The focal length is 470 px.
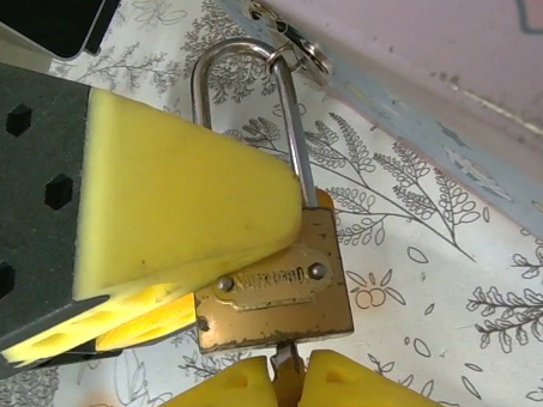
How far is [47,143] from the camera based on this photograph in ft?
0.261

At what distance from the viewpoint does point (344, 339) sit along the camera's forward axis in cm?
12.8

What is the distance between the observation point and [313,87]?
16.7 cm

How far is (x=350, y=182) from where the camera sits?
14.4cm

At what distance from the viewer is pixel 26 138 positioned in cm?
8.1

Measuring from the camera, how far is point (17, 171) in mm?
81

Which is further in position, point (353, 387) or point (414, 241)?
point (414, 241)

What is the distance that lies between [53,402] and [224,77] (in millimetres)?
156

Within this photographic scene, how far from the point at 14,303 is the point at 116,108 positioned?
0.115 feet

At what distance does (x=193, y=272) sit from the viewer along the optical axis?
0.080m

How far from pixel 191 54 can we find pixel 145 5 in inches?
2.92

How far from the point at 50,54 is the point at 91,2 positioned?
0.020 meters

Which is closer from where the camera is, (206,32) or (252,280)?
(252,280)

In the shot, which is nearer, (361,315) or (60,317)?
(60,317)

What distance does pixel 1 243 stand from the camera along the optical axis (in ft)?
0.257

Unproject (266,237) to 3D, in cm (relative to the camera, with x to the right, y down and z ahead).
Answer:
(-0.1, 0.6, 8.3)

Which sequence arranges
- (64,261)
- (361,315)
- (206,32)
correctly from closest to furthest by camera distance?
1. (64,261)
2. (361,315)
3. (206,32)

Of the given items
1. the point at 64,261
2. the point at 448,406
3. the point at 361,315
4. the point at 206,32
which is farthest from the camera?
the point at 206,32

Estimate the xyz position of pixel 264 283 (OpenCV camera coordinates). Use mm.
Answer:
(-1, 15, 89)

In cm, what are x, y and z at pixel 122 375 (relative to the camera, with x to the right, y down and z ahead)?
(-5.6, 6.5, 17.7)

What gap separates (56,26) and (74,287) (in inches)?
3.70

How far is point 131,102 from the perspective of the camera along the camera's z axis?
0.260ft

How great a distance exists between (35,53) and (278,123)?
0.267 ft
